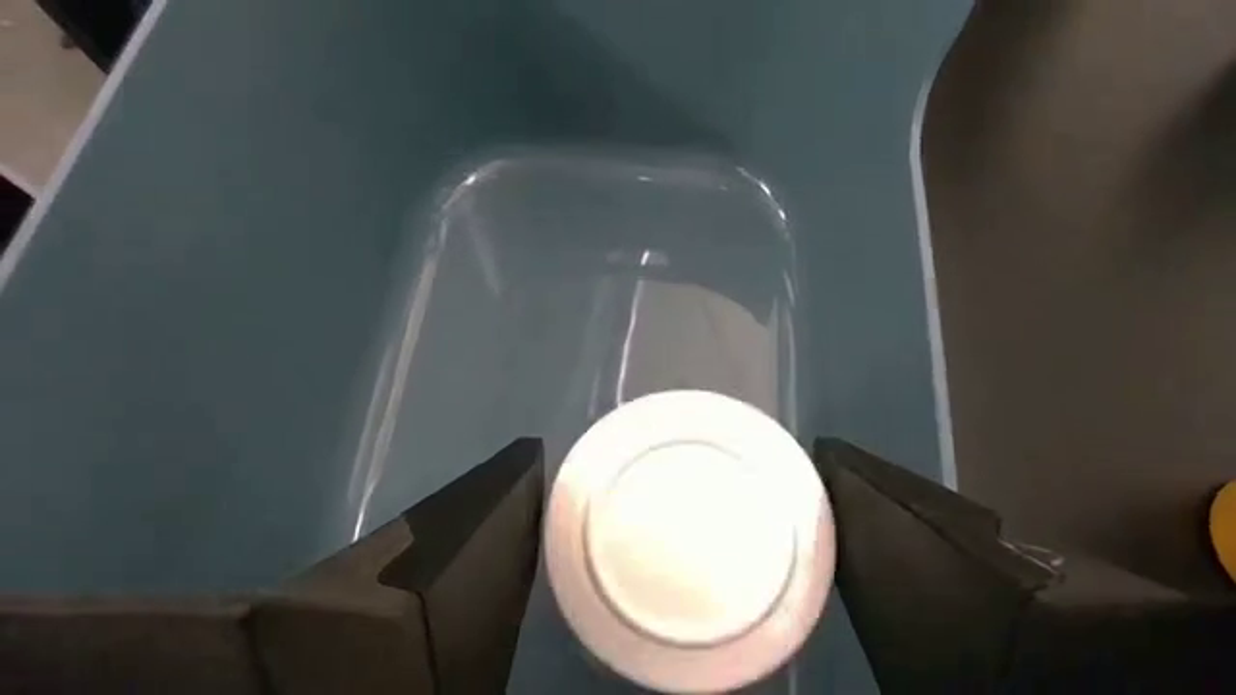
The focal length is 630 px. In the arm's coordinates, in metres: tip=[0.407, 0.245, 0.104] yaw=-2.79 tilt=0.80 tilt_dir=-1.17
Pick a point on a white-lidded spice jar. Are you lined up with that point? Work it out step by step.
White-lidded spice jar: pixel (688, 541)
Going straight down, the gripper lands at: (681, 462)
Gap right in the image ≈ 0.000 m
Gap up in the image ≈ -0.018 m
Image right, in the arm's axes = (cos(yaw), sin(yaw)) = (cos(-2.79), sin(-2.79)) = (-0.939, -0.344)
Image up, in the arm's axes = (-sin(yaw), cos(yaw)) = (0.344, -0.939)
Move = gap right * image right + gap up * image up = 0.000 * (-0.939, -0.344) + (-0.018) * (0.344, -0.939) = (-0.006, 0.017) m
Target = tip + move = (0.407, 0.245) + (-0.006, 0.017) = (0.401, 0.262) m
Distance to move = sqrt((-0.006)^2 + 0.017^2) = 0.018 m
Lined up (within 0.02 m)? 0.018 < 0.02, so yes
